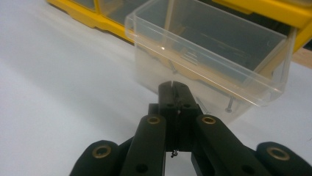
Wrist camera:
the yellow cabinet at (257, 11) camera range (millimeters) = 137
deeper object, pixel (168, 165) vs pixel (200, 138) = pixel (168, 165)
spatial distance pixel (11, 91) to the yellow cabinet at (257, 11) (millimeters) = 274
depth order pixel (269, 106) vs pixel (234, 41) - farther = pixel (269, 106)
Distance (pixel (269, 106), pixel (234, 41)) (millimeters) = 115
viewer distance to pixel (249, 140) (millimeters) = 186
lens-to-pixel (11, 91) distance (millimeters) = 190
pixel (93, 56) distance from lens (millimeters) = 236
